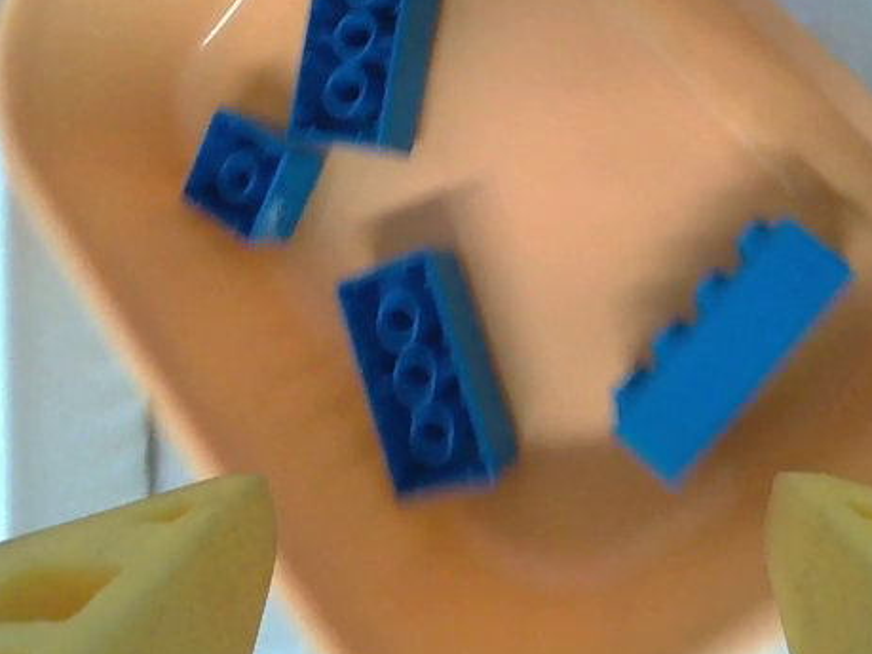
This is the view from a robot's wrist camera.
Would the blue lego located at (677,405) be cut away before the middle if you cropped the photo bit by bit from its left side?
no

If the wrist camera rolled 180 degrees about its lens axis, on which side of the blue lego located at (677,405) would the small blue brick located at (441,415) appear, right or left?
right

